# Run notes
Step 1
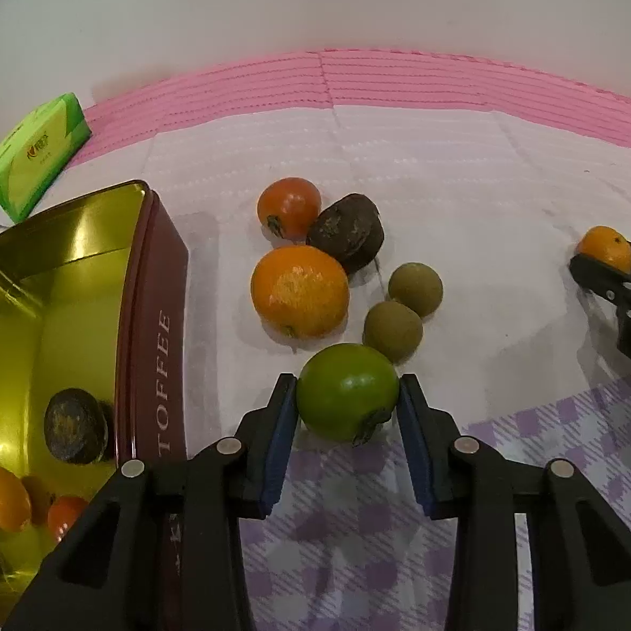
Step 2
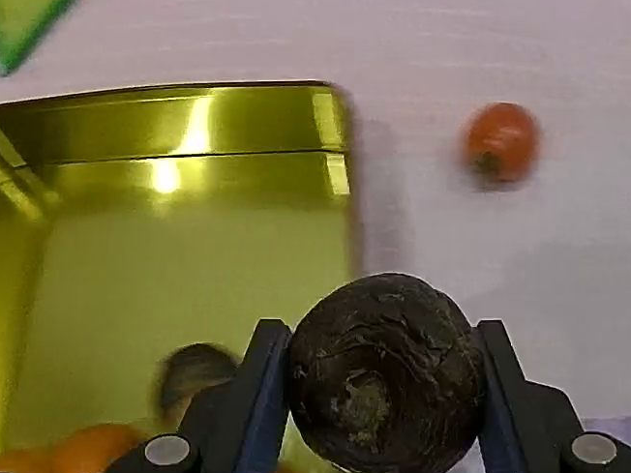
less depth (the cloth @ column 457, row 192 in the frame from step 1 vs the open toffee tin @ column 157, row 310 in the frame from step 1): The open toffee tin
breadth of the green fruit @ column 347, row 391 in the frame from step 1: 3.4 cm
